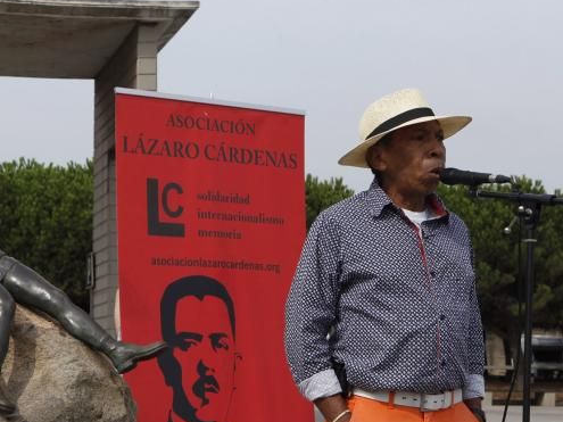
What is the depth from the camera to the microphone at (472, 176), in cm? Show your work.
Opposite edges: (439, 175), (513, 181)
Actual span across the view ≈ 25.4 cm
Apparent span = √((513 - 439)² + (181 - 175)²) = 74 px
Focal length ≈ 1270 px
Depth = focal length × actual span / apparent span = 1270 × 25.4 / 74 = 435.9 cm
